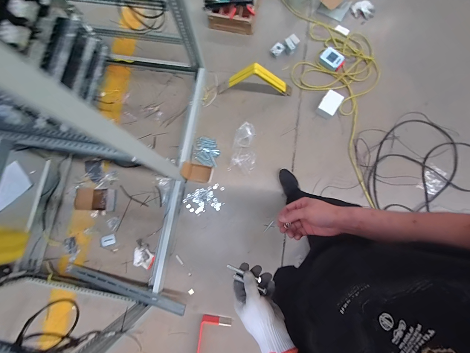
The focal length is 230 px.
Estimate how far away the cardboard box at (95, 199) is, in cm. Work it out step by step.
Edge pixels: (74, 198), (116, 201)
Real size ~ 23.8 cm
Size in pixels = sqrt((116 - 74)**2 + (201 - 198)**2) = 42 px
Depth = focal length * real size / size in pixels = 230 * 23.8 / 42 = 130.3 cm
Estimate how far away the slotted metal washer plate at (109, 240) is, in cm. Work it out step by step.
Edge pixels: (100, 243), (115, 238)
Real size ~ 9.2 cm
Size in pixels = sqrt((115 - 100)**2 + (243 - 238)**2) = 16 px
Depth = focal length * real size / size in pixels = 230 * 9.2 / 16 = 132.2 cm
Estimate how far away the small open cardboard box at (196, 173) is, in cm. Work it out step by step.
Edge pixels: (180, 169), (211, 176)
Real size ~ 18.2 cm
Size in pixels = sqrt((211 - 180)**2 + (176 - 169)**2) = 32 px
Depth = focal length * real size / size in pixels = 230 * 18.2 / 32 = 130.8 cm
